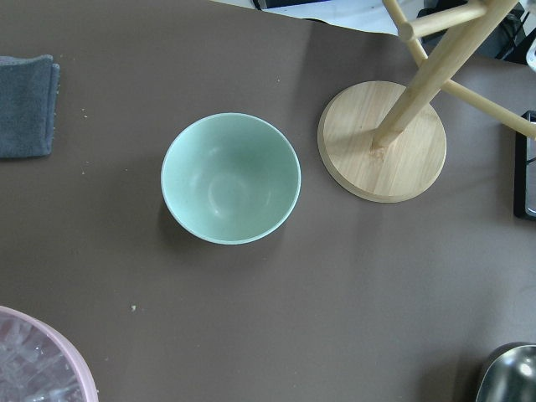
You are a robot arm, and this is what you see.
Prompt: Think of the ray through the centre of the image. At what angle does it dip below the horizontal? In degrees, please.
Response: 74°

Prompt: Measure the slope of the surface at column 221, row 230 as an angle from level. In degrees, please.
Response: 58°

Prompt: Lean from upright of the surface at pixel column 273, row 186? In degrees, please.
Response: 38°

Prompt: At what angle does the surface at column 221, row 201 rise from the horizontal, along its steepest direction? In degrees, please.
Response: 3°

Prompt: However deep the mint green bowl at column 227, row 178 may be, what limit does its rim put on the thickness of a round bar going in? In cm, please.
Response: 12.4 centimetres

